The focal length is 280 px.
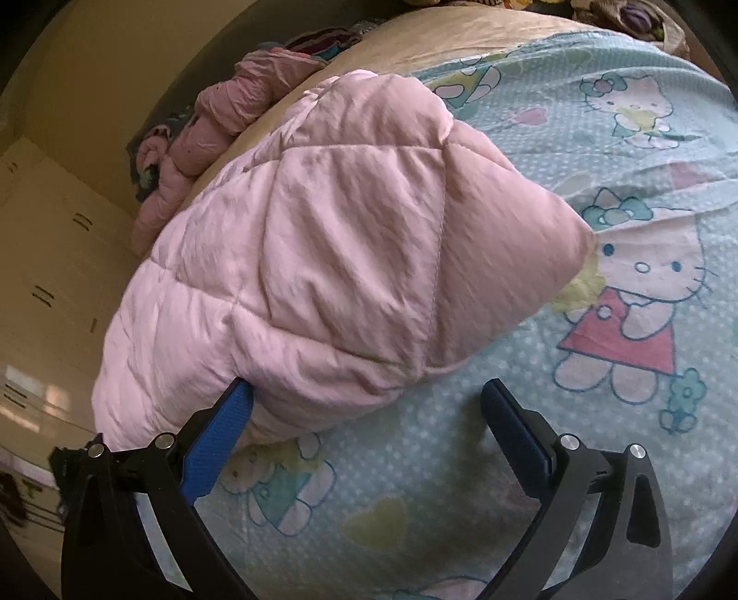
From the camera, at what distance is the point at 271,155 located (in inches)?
4.93

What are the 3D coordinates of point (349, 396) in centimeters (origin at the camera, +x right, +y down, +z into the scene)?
(-0.6, 3.2, 9.6)

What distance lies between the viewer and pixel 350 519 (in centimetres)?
11.1

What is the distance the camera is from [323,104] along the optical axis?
0.108 m

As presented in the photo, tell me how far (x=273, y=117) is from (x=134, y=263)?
2.212 metres

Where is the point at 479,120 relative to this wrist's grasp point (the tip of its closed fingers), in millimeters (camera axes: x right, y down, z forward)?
(92, -188, 57)

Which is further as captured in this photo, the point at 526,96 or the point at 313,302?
the point at 526,96

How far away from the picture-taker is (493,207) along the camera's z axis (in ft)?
0.233

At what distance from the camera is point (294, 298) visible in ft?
0.310

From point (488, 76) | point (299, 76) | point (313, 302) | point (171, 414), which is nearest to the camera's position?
point (313, 302)

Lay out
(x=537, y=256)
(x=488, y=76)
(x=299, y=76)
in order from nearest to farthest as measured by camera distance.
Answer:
(x=537, y=256) < (x=488, y=76) < (x=299, y=76)

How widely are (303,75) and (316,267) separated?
111.1 centimetres

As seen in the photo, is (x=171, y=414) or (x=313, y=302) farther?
(x=171, y=414)

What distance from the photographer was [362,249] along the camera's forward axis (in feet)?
0.284

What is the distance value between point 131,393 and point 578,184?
1.016 ft

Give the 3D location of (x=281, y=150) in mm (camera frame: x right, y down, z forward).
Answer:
(-42, -74, 118)

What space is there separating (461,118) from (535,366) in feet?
0.702

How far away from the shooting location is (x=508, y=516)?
0.253 feet

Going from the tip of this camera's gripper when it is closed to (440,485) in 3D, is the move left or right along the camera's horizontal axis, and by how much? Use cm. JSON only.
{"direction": "right", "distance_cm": 3.0}

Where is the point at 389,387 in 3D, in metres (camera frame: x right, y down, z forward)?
(0.007, 0.029, 0.094)

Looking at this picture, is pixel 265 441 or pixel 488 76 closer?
pixel 265 441

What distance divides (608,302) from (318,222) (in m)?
0.122

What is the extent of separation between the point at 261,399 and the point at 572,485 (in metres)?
0.113

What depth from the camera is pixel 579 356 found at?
0.296ft

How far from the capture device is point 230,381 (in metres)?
0.103

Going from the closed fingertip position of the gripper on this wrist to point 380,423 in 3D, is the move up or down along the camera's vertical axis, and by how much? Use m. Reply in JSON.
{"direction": "down", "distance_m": 0.022}

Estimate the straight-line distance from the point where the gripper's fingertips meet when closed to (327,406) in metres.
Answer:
0.035
